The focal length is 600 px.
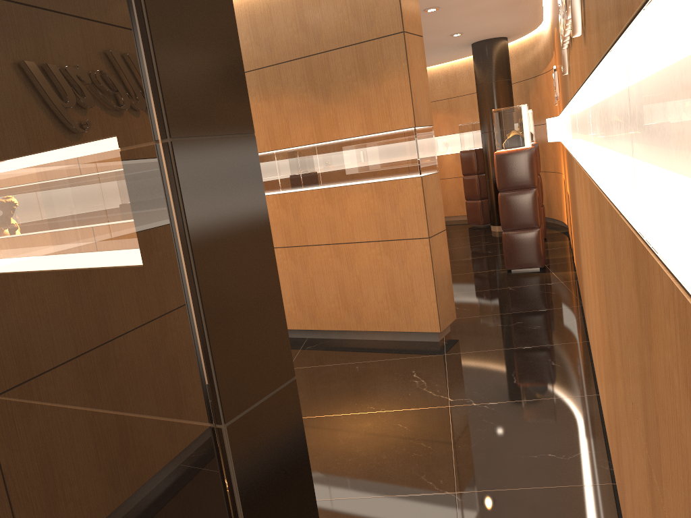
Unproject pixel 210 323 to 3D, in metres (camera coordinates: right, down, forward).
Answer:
(-0.41, 0.20, 1.81)

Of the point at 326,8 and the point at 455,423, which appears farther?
the point at 326,8

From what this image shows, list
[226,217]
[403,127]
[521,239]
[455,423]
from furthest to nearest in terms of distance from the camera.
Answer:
[521,239] → [403,127] → [455,423] → [226,217]

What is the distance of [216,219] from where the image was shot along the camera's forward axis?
1.85 meters

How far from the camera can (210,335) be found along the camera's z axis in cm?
181

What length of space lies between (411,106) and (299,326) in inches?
93.9

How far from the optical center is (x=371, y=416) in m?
3.94

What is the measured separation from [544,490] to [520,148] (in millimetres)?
5053

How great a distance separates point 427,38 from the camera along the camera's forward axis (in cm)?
927

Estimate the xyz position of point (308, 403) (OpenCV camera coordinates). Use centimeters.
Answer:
(-26, 104, 431)

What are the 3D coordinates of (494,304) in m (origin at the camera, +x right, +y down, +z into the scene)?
(1.53, 0.47, 6.14)

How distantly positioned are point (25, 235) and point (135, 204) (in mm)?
366

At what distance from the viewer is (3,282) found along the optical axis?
1.19 meters

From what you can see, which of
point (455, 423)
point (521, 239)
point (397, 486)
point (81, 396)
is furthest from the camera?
point (521, 239)

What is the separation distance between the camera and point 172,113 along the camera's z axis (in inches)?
67.5

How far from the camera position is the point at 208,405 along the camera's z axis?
1.83m

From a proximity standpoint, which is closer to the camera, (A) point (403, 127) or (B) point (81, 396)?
(B) point (81, 396)

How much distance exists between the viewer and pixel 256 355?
199cm

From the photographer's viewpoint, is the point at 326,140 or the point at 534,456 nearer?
the point at 534,456

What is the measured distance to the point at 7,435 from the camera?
3.84ft

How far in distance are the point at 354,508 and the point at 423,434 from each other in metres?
0.80

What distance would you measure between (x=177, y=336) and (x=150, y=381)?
0.54 ft

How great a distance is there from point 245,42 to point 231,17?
12.3 ft
